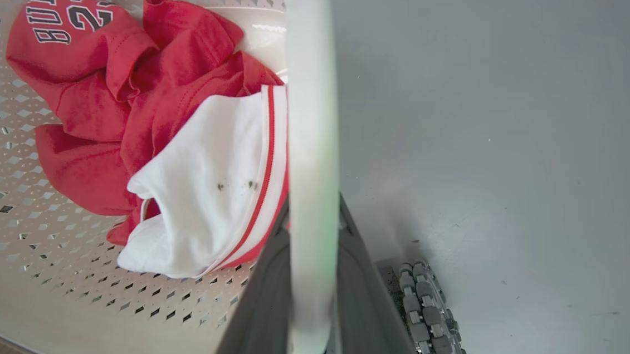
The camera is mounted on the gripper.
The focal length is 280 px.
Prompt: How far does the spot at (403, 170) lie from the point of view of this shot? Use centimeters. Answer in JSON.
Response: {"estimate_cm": 45.4}

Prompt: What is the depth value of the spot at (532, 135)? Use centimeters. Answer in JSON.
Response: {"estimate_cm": 40.0}

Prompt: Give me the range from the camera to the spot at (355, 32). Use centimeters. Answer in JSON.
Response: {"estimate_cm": 41.0}

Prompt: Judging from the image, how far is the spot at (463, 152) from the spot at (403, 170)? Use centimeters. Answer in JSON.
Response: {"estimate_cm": 9.2}

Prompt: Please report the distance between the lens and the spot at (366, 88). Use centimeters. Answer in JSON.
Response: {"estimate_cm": 43.3}

